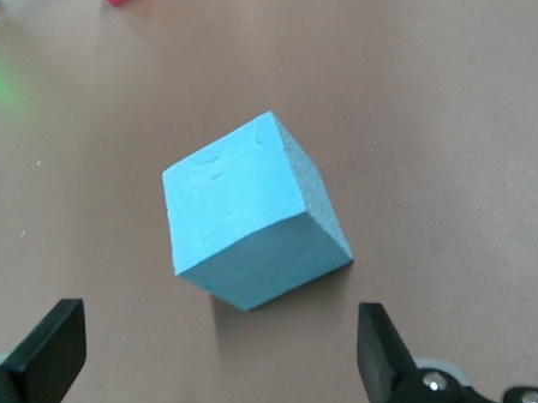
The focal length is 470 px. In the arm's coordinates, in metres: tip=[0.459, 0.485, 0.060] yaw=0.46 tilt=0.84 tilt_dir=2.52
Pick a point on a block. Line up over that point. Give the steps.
Block: at (255, 211)
Where the gripper would land: (301, 345)
Gap right in the image ≈ 0.008 m (as if seen from straight overhead; perspective puts the point's pixel left of the landing spot)
Gap up in the image ≈ 0.042 m
Image right, in the arm's axes = (cos(yaw), sin(yaw)) = (cos(0.46), sin(0.46)) = (0.896, 0.444)
Image up, in the arm's axes = (-sin(yaw), cos(yaw)) = (-0.444, 0.896)
Move = gap right × image right + gap up × image up = 0.008 × (0.896, 0.444) + 0.042 × (-0.444, 0.896) = (-0.011, 0.041) m
Target = tip + move = (0.459, 0.485) + (-0.011, 0.041) = (0.448, 0.526) m
Distance to move = √((-0.011)² + 0.041²) = 0.042 m
Lined up before moving (within 0.02 m)? 0.042 ≥ 0.02, so no
